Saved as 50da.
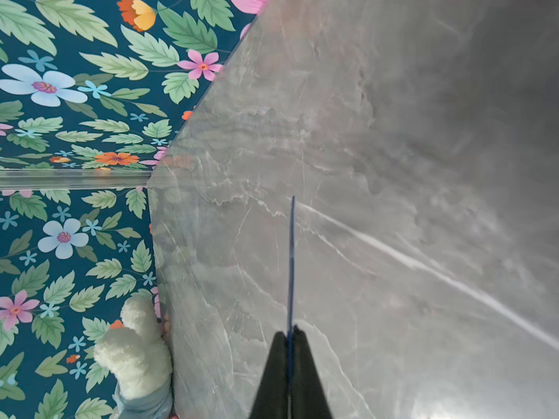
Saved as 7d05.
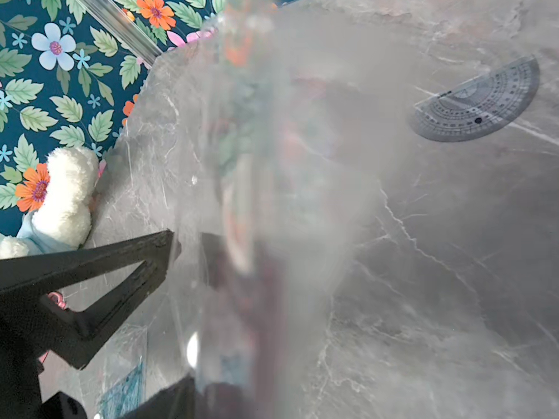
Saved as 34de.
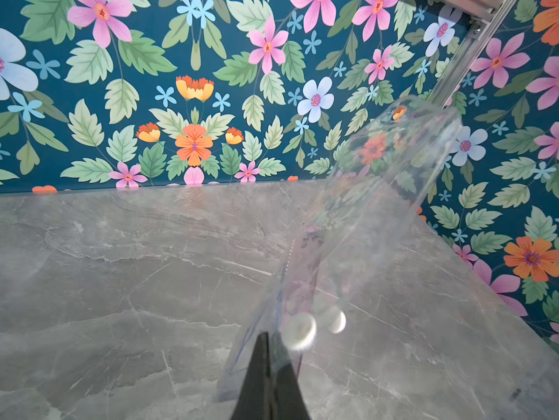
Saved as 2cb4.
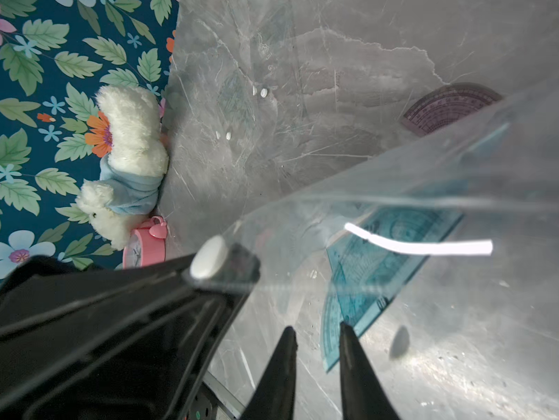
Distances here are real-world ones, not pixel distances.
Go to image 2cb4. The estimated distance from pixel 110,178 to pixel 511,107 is 59.0 cm.
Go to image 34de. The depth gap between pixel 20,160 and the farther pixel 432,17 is 11.9 cm.
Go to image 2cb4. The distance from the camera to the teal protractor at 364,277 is 22.4 cm.
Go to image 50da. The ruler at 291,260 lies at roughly 24.5 cm from the camera.
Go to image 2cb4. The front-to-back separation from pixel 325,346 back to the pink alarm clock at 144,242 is 25.8 cm.
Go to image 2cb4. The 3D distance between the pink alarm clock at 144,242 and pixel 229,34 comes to 40.3 cm.
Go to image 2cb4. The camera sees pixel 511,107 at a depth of 15.7 cm.
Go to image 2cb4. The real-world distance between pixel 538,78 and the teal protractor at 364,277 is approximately 20.2 cm.
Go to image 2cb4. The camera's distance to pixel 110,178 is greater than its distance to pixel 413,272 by 28.9 cm.
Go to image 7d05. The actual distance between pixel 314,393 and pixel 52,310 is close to 23.4 cm.
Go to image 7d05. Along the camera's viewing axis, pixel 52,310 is 14.1 cm out.
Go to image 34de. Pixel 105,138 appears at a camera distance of 39.3 cm.
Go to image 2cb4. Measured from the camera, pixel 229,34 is 43.0 cm away.
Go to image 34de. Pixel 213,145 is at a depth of 47.8 cm.
